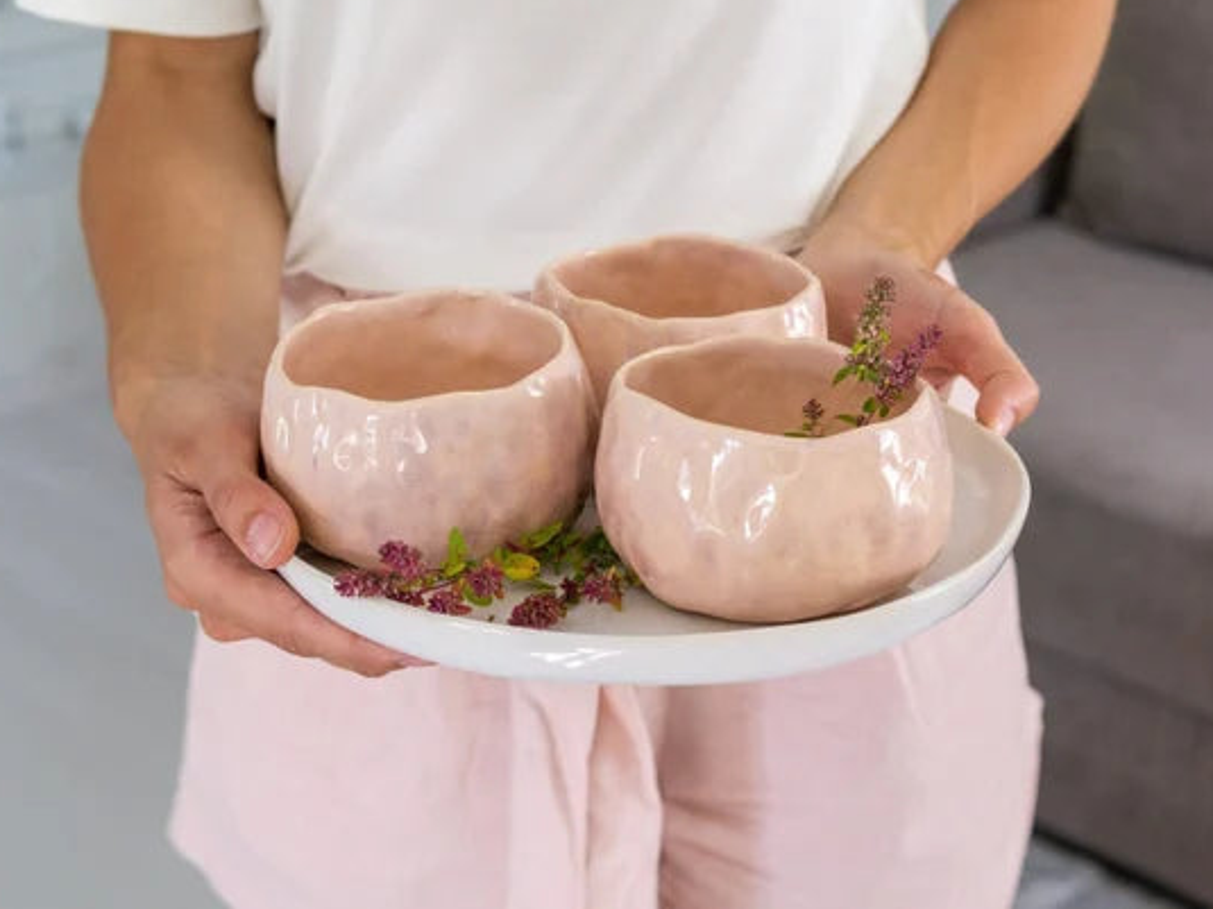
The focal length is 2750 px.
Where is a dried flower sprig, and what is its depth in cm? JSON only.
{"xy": [499, 572], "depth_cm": 99.3}
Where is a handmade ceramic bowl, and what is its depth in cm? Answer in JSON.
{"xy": [767, 483], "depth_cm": 97.9}
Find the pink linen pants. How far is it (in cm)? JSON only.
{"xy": [620, 780], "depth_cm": 114.0}
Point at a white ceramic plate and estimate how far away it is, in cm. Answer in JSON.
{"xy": [710, 640], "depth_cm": 95.2}
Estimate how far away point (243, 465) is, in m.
1.050
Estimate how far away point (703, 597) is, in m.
0.980
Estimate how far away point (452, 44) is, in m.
1.182
